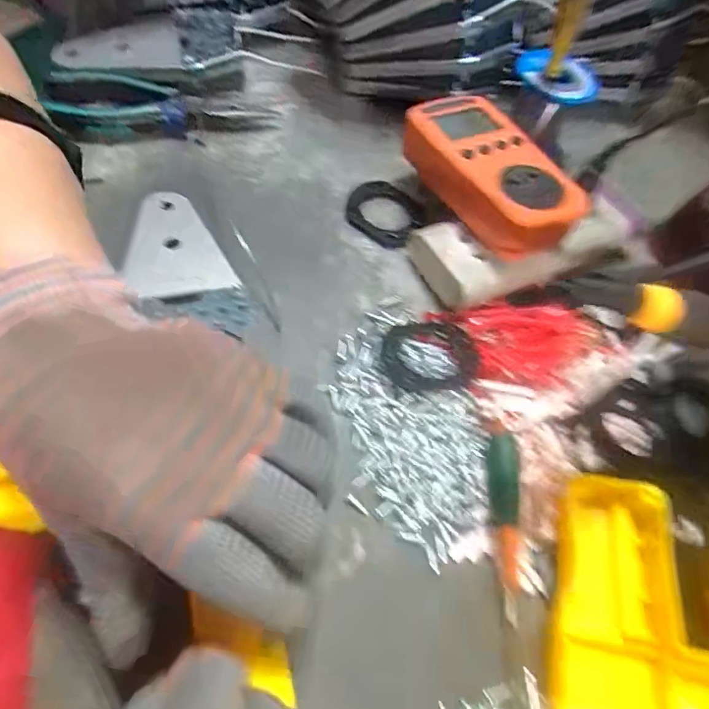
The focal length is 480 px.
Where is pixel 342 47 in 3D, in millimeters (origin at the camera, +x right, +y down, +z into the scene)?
(-10, -256, 401)

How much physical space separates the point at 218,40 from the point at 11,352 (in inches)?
13.17

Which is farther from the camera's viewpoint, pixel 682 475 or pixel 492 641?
pixel 682 475

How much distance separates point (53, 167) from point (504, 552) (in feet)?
0.908

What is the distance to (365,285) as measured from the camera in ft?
1.062

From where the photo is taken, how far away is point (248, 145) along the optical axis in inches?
14.44

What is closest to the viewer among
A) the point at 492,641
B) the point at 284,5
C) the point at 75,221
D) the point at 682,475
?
the point at 75,221

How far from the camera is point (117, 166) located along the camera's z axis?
32.9 centimetres

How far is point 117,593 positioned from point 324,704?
4.34 inches

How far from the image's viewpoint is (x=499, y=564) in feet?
0.789

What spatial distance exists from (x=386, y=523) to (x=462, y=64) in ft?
1.150

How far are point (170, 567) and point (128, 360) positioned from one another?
0.069 m

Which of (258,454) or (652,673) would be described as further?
(652,673)

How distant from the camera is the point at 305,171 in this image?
35.8 centimetres

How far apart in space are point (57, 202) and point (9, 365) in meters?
0.086

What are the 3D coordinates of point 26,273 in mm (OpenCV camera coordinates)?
(-114, -28, 167)

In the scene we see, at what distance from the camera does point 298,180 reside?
1.164 feet

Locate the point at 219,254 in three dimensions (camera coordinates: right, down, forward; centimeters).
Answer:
(-8.0, -5.9, 28.6)

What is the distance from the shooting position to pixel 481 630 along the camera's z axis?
0.767ft

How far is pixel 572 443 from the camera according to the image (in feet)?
0.877

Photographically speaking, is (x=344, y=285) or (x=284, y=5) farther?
(x=284, y=5)

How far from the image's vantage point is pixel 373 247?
1.109 feet

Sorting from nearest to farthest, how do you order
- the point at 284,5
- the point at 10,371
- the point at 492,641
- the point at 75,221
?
the point at 10,371 < the point at 75,221 < the point at 492,641 < the point at 284,5
